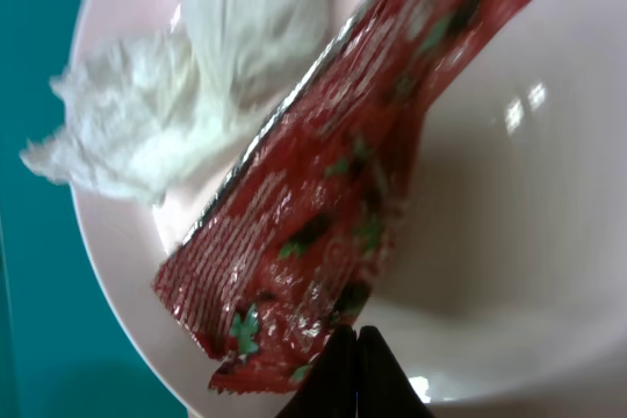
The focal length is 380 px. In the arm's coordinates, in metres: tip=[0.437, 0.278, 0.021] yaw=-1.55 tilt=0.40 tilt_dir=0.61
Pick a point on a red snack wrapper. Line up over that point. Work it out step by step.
Red snack wrapper: at (269, 274)
Where the gripper would land: (369, 317)
Offset right in the image ≈ -0.022 m
Offset up in the image ≈ 0.017 m
Image right, in the arm's axes = (cos(yaw), sin(yaw)) = (cos(-1.55), sin(-1.55)) = (0.021, -1.000)
Image up, in the arm's axes = (-sin(yaw), cos(yaw)) = (1.000, 0.021)
Move = offset right × image right + offset up × image up = -0.022 × (0.021, -1.000) + 0.017 × (1.000, 0.021) = (0.017, 0.022) m
Goal = tip + move = (0.437, 0.278) + (0.017, 0.022) = (0.454, 0.300) m
Distance to move = √(0.017² + 0.022²) = 0.028 m
Already lined up (within 0.02 m)? 0.028 ≥ 0.02, so no
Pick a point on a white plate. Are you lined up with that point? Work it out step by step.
White plate: at (548, 309)
Where the gripper would land: (369, 317)
Offset right in the image ≈ 0.049 m
Offset up in the image ≈ 0.007 m
Image right, in the arm's axes = (cos(yaw), sin(yaw)) = (cos(-1.55), sin(-1.55)) = (0.021, -1.000)
Image up, in the arm's axes = (-sin(yaw), cos(yaw)) = (1.000, 0.021)
Move = offset right × image right + offset up × image up = 0.049 × (0.021, -1.000) + 0.007 × (1.000, 0.021) = (0.008, -0.049) m
Goal = tip + move = (0.437, 0.278) + (0.008, -0.049) = (0.445, 0.229) m
Distance to move = √(0.008² + (-0.049)²) = 0.050 m
Lined up (within 0.02 m)? 0.050 ≥ 0.02, so no
